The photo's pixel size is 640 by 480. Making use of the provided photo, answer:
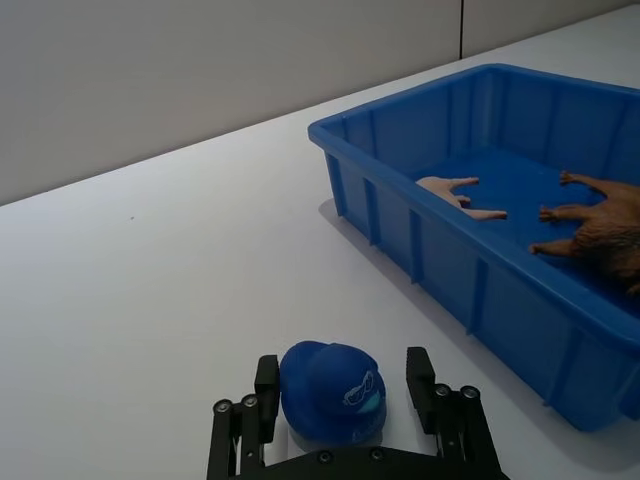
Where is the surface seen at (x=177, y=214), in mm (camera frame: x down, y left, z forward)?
(-17, 124, 338)

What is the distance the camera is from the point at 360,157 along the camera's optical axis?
0.713 feet

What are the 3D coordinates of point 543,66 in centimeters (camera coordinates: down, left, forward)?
(-21.9, -29.0, 51.0)

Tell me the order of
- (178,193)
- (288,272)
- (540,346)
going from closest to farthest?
(540,346) < (288,272) < (178,193)

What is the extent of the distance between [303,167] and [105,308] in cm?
20.9

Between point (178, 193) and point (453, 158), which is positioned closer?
point (453, 158)

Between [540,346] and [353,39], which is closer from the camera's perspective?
[540,346]

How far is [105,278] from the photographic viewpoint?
28.1cm

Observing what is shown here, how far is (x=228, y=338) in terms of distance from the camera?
0.727 ft

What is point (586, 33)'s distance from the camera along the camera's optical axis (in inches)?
23.32

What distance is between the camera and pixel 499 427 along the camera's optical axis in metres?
0.16

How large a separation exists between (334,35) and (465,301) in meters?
0.43

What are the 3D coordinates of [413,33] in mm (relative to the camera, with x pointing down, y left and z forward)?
(-279, -128, 545)

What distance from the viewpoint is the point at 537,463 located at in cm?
15.2

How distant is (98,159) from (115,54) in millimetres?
116

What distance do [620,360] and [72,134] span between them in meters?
0.50

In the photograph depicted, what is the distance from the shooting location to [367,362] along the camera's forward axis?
0.517ft

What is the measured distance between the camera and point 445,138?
1.072 ft

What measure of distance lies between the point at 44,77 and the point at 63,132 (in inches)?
2.20

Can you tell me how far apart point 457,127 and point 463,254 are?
7.43 inches

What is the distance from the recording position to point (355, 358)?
15.7 cm

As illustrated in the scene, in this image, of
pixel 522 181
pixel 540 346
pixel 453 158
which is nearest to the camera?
pixel 540 346

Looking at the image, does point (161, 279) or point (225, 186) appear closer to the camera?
point (161, 279)
